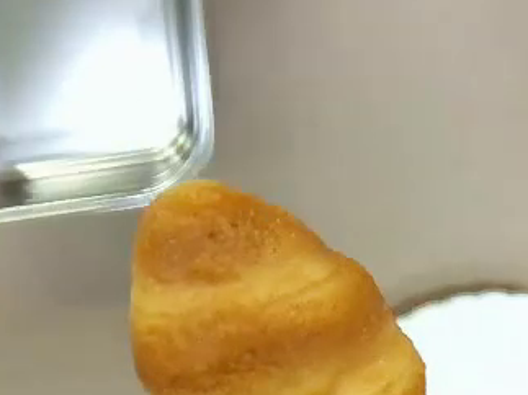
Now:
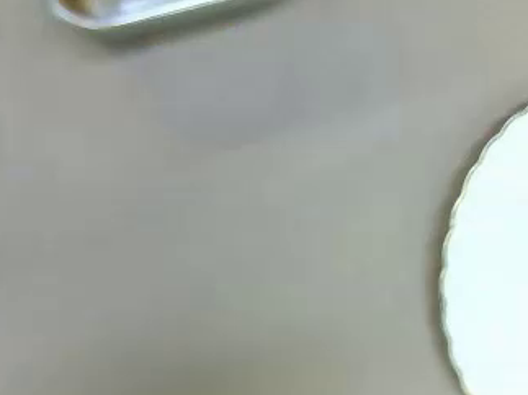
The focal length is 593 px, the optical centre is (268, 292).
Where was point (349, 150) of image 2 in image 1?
hidden
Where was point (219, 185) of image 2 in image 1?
[82, 337]
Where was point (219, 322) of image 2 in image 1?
out of view
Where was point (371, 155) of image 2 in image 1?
hidden
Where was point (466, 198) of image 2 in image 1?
hidden
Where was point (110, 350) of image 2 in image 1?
out of view
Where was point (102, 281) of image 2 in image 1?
out of view
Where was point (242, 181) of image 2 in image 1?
[103, 338]
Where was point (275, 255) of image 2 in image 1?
out of view
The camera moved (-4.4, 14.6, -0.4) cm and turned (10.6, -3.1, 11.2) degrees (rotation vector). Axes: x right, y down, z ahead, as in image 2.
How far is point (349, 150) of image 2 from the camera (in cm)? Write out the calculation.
In image 1: hidden, so can't triangulate
Estimated depth ≈ 29.3 cm
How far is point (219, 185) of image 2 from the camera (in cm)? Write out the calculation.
In image 1: (82, 337)
Lens distortion: too large to triangulate
Estimated depth ≈ 28.9 cm
